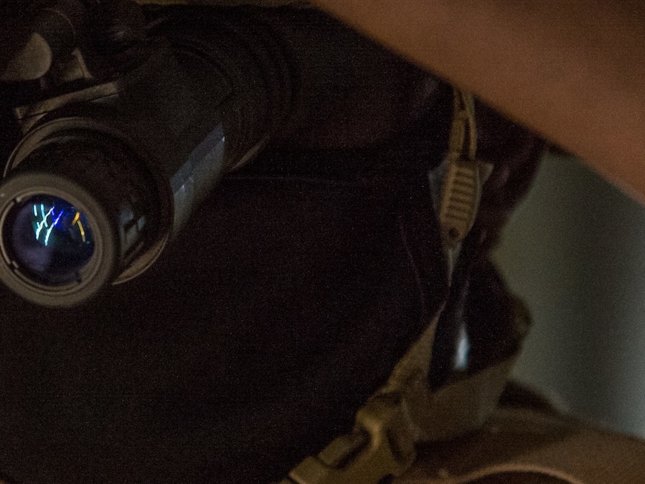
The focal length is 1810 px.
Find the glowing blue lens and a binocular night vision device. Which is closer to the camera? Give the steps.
Glowing blue lens: pixel (48, 239), depth ≈ 36.4 cm
Binocular night vision device: pixel (16, 112), depth ≈ 40.6 cm
Comparison: 36.4 < 40.6
Answer: glowing blue lens
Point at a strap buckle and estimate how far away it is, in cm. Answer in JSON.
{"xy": [343, 475], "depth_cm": 47.6}
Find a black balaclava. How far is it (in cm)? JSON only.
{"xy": [208, 322], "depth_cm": 47.1}
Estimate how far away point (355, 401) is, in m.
0.487
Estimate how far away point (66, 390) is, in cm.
47.9
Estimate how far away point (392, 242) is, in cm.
48.2
